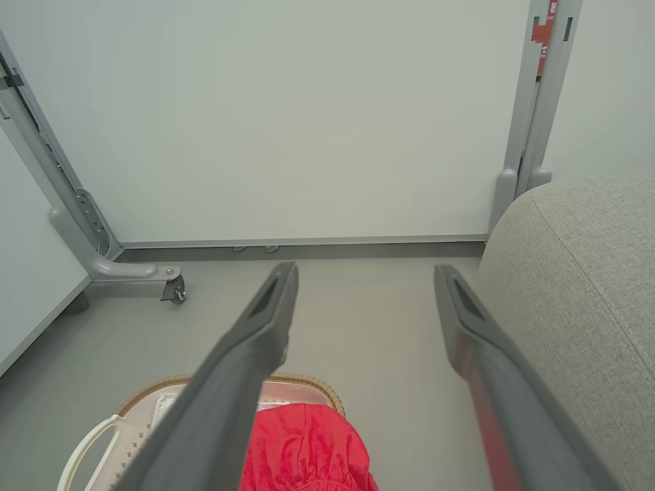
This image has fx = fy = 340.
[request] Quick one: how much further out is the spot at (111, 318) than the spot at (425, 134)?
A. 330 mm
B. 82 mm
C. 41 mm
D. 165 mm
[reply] D. 165 mm
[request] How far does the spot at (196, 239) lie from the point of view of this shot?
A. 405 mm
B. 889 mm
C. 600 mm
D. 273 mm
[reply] B. 889 mm
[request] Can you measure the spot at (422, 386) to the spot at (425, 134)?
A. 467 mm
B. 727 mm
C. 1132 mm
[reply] A. 467 mm
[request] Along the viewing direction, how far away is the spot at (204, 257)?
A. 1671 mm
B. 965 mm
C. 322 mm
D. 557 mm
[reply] B. 965 mm
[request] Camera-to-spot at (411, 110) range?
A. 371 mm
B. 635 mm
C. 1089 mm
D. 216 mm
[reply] B. 635 mm
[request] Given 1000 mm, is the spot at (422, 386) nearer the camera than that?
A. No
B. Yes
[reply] B. Yes
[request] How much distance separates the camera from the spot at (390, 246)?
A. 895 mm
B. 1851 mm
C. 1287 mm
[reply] A. 895 mm
